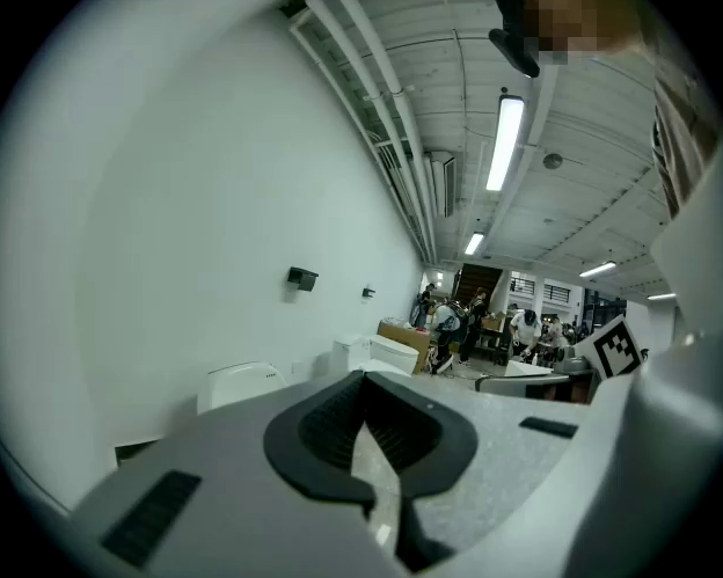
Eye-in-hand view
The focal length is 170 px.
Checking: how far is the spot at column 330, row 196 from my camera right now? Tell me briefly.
The depth is 1.29 m.
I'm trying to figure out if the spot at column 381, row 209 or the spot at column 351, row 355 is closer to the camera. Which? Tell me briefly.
The spot at column 351, row 355 is closest.
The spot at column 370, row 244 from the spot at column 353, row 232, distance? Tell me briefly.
Roughly 0.39 m.
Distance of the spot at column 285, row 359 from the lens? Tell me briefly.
Its depth is about 1.17 m.
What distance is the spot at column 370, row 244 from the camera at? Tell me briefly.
2.04 m from the camera.
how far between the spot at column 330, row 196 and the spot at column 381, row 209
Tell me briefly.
Roughly 1.05 m in a straight line.
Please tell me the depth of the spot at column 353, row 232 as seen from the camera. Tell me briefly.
Maybe 1.69 m.
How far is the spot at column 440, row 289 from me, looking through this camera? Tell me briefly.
About 5.20 m from the camera.
